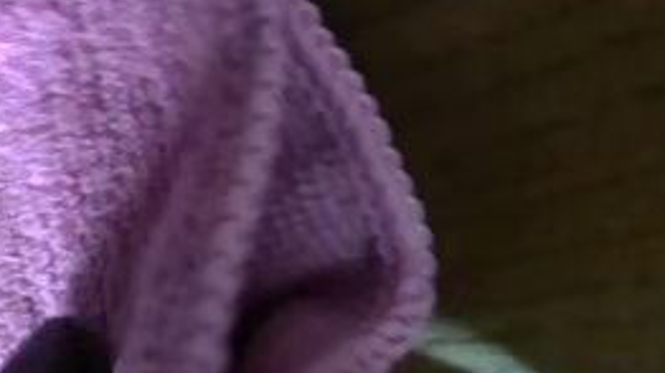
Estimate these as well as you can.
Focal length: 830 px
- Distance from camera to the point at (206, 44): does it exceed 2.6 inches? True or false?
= true
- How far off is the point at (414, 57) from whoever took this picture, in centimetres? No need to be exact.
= 8
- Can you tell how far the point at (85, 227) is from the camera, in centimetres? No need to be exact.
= 10
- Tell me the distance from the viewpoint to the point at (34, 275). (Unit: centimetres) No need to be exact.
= 10
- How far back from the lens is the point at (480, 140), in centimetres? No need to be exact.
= 8
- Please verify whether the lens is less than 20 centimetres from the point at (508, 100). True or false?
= true
